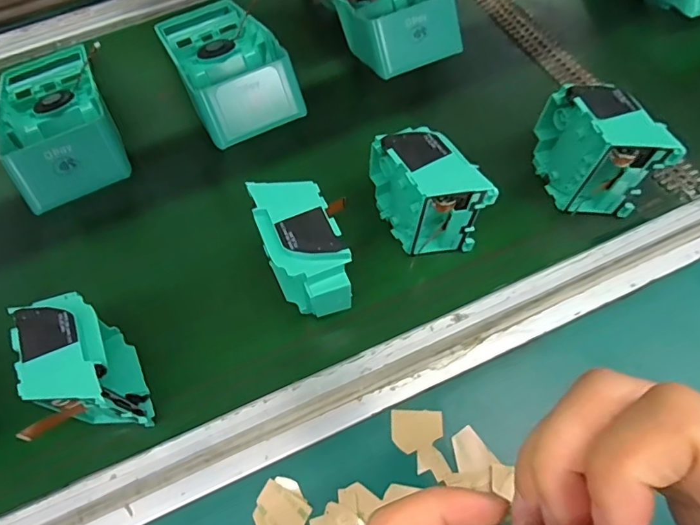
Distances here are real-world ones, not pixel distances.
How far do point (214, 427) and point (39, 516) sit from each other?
0.110m

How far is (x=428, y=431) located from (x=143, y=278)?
0.217 m

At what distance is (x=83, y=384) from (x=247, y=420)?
0.099 meters

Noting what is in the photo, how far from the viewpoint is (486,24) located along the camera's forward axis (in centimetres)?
46.5

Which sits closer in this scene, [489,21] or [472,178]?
[472,178]

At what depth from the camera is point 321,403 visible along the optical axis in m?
0.297

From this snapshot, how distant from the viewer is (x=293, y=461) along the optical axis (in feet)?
0.921

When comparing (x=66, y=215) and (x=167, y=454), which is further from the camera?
(x=66, y=215)

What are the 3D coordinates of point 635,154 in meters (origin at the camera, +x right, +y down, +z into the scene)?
(0.175, -0.067, 0.315)

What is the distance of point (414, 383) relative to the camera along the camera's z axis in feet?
1.001

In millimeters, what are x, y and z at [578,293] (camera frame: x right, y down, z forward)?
(149, 20, 332)

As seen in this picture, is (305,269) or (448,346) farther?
(448,346)

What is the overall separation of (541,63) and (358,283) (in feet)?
0.875

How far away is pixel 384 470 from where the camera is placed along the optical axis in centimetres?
28.1

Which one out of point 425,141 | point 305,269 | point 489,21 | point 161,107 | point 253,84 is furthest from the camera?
point 489,21

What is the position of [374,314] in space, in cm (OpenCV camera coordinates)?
(1.7, 3.6, 33.9)

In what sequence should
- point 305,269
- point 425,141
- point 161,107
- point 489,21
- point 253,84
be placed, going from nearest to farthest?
point 305,269, point 425,141, point 253,84, point 161,107, point 489,21

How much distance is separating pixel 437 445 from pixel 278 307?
13.6 centimetres

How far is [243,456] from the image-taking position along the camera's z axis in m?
0.281

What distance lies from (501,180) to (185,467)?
11.81 inches

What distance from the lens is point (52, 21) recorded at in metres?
0.464

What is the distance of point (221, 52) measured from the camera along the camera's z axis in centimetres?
41.8

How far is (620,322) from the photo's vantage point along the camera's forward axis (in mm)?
328
